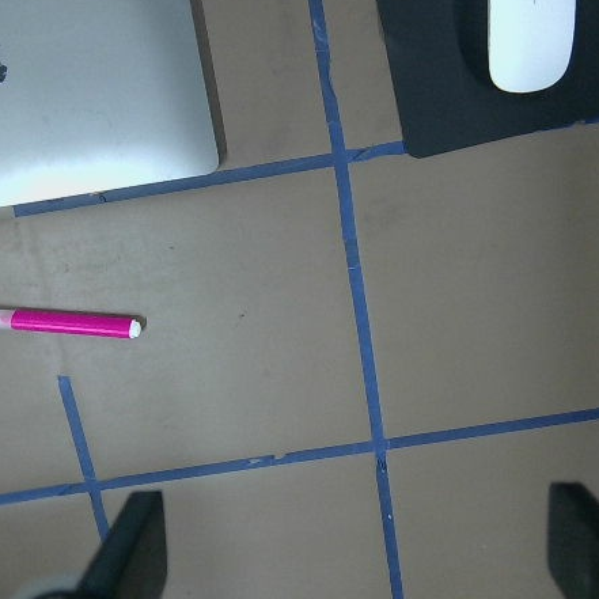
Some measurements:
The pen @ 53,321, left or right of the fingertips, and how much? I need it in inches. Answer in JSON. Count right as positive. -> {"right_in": -8}
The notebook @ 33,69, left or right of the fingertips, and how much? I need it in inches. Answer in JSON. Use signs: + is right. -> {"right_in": -8}
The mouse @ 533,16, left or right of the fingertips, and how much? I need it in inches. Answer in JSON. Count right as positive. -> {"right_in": 6}
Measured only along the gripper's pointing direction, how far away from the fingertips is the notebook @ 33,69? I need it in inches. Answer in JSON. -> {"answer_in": 12}
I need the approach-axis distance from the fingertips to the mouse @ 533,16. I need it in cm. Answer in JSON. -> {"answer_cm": 29}
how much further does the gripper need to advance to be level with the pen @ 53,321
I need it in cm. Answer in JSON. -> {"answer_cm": 33}
